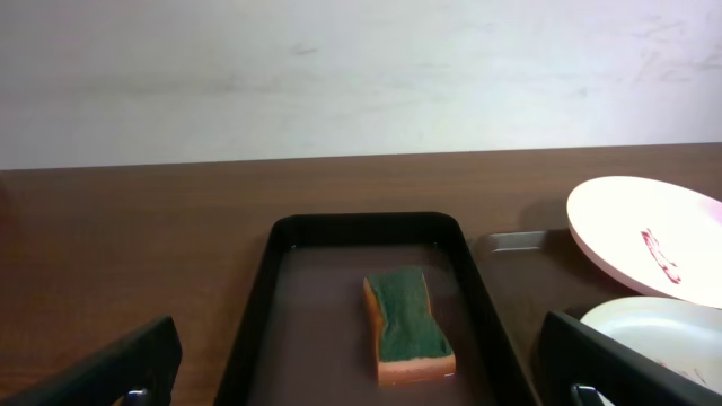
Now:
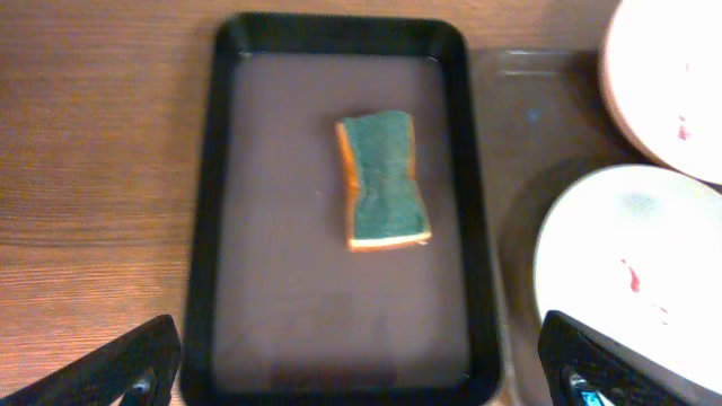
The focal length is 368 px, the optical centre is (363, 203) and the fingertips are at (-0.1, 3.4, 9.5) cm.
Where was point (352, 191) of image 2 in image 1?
[377, 327]
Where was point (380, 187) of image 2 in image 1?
[402, 317]
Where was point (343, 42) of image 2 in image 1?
[368, 235]
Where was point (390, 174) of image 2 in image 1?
[410, 307]
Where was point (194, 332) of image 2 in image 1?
out of view
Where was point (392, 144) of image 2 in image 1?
[409, 287]
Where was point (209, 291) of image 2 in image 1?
out of view
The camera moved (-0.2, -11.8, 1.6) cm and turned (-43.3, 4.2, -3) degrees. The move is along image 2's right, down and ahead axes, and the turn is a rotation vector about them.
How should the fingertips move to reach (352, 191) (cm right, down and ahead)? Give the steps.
In image 1: (377, 327)
Lens distortion: small
Corrected for the turn = (377, 327) rotated by (43.3, -4.2, 3) degrees = (350, 34)
Parallax in y = 34 - 191 = -157 px
Pixels from centre = 34 - 203 = -169 px
Depth = (focal length · move down - pixels from centre · move ahead) / parallax = (368 · (-11.8) - (-169) · 1.6) / (-157) = (-4342.4 - (-270.4)) / (-157) = -4072 / (-157) = 25.9 cm
Right of the camera = (x - centre x) · depth / focal length = (352 - 363) · 25.9 / 368 = -0.8 cm
Down from the camera = (y - centre y) · depth / focal length = (191 - 203) · 25.9 / 368 = -0.8 cm
From the fingertips = (right, down, depth) - fingertips = (-0.8, -0.8, 25.9) - (-0.1, 3.4, 9.5) = (-0.7, -4.2, 16.4) cm
If I closed now, would that point be between the fingertips? no
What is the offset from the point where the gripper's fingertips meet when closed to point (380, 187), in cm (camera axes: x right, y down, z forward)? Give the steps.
In image 1: (402, 317)
Lens distortion: small
Corrected for the turn = (402, 317) rotated by (43.3, -4.2, 3) degrees = (377, 24)
Parallax in y = 24 - 187 = -163 px
Pixels from centre = 24 - 203 = -179 px
Depth = (focal length · move down - pixels from centre · move ahead) / parallax = (368 · (-11.8) - (-179) · 1.6) / (-163) = (-4342.4 - (-286.4)) / (-163) = -4056 / (-163) = 24.9 cm
Right of the camera = (x - centre x) · depth / focal length = (380 - 363) · 24.9 / 368 = 1.2 cm
Down from the camera = (y - centre y) · depth / focal length = (187 - 203) · 24.9 / 368 = -1.1 cm
From the fingertips = (right, down, depth) - fingertips = (1.2, -1.1, 24.9) - (-0.1, 3.4, 9.5) = (1.3, -4.5, 15.4) cm
If I closed now, would that point be between the fingertips? no
